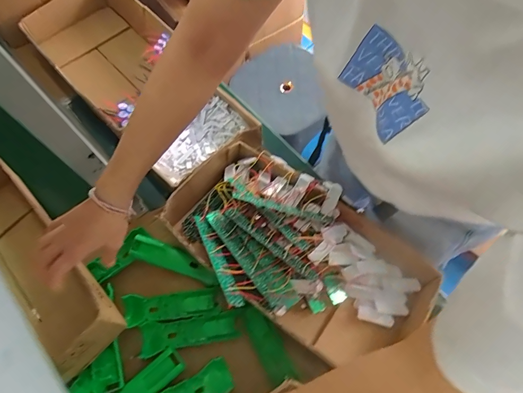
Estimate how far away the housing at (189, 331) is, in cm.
55.4
